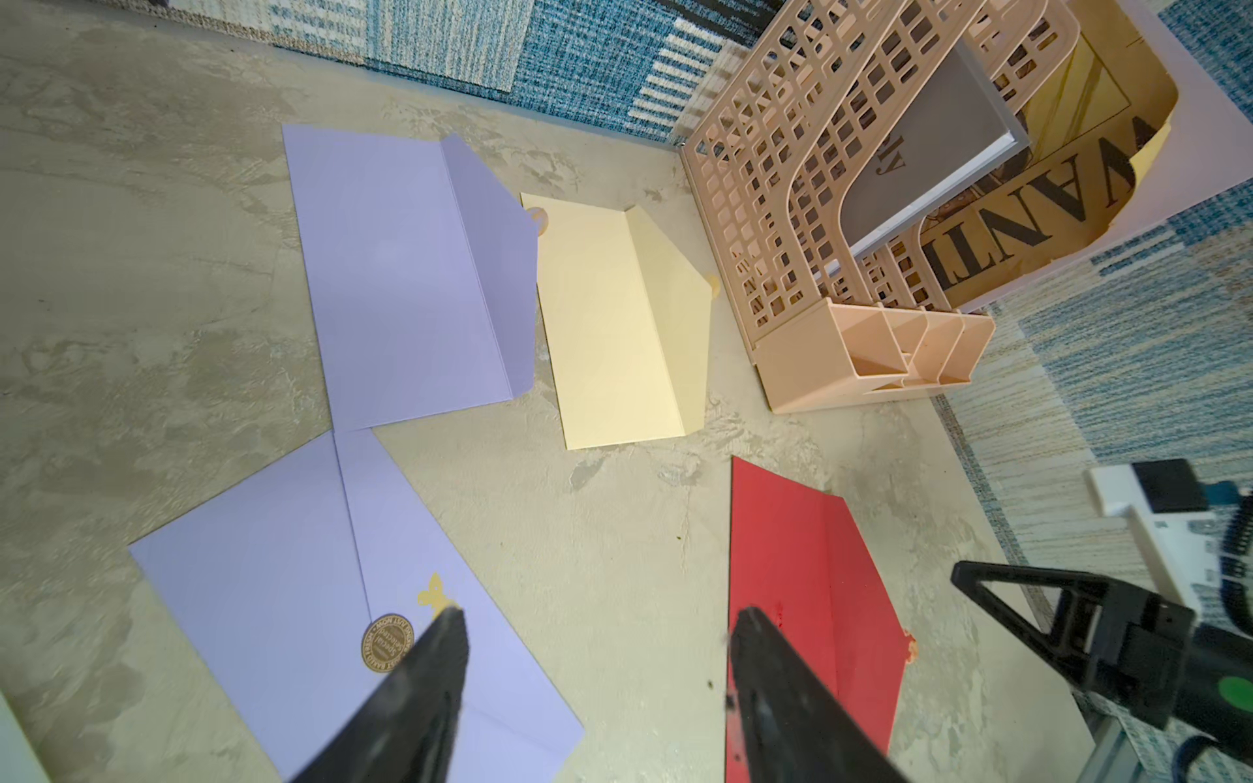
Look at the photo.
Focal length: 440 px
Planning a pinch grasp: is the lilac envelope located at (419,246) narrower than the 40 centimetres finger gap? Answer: Yes.
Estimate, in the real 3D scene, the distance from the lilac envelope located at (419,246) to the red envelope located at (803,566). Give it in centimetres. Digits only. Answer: 39.0
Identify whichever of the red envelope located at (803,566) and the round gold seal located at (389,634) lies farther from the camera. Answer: red envelope
